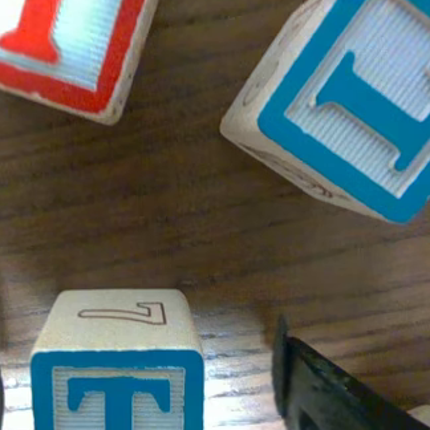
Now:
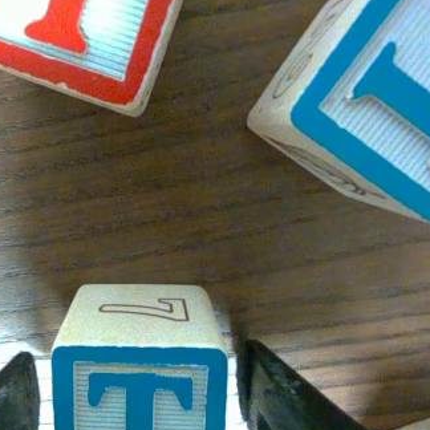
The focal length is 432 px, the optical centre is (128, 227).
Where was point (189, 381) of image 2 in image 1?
[166, 383]
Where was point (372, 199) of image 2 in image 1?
[338, 201]
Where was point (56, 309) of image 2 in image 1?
[36, 316]
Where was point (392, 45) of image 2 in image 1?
[351, 54]
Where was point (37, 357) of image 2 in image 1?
[17, 364]
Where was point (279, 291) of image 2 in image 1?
[255, 293]
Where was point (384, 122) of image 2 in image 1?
[346, 127]
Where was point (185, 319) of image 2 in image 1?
[162, 322]
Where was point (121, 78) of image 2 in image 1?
[93, 88]
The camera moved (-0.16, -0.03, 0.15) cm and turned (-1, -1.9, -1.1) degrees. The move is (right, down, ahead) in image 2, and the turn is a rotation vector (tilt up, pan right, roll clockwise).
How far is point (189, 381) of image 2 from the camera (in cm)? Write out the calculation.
Same point in image 1: (166, 383)
Lens distortion: small
With the camera's turn undone = (166, 383) rotated by (1, 1.9, 1.1) degrees = (177, 376)
Shift in x = 177 - 189 = -12 px
Pixels from centre = 177 - 128 = 49 px
Depth = (focal length · move right - pixels from centre · move ahead) / shift = (432 · (-0.16) - 49 · 0.15) / (-12) = (-69.12 - 7.35) / (-12) = -76.47 / (-12) = 6.4 cm
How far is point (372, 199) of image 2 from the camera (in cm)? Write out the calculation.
Same point in image 1: (338, 201)
Lens distortion: small
With the camera's turn undone = (338, 201) rotated by (1, 1.9, 1.1) degrees = (357, 197)
Shift in x = 357 - 372 = -15 px
Pixels from centre = 357 - 128 = 229 px
Depth = (focal length · move right - pixels from centre · move ahead) / shift = (432 · (-0.16) - 229 · 0.15) / (-15) = (-69.12 - 34.35) / (-15) = -103.47 / (-15) = 6.9 cm
